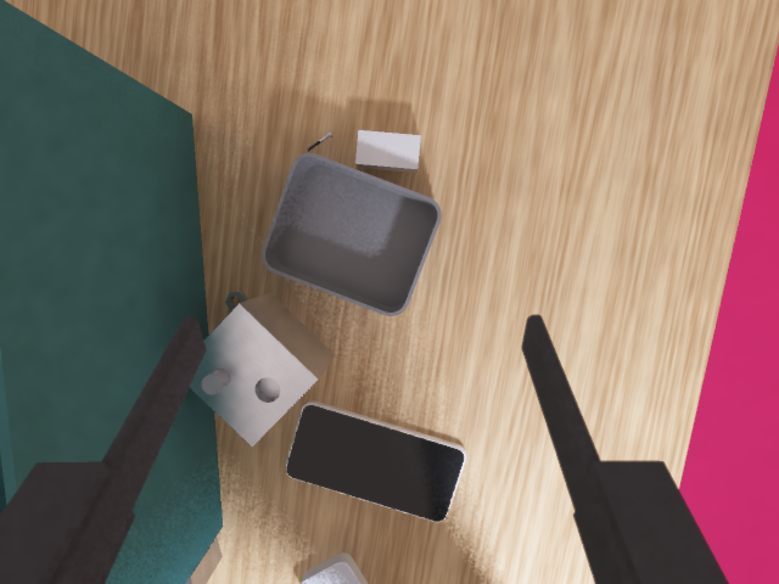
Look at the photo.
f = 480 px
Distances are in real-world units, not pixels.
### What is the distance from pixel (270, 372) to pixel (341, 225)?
0.14m

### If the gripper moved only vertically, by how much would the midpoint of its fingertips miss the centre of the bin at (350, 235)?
0.05m

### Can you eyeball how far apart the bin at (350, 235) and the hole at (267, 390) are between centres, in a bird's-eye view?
0.13m

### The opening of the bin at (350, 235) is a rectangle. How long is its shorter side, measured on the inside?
0.09m

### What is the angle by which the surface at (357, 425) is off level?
1 deg

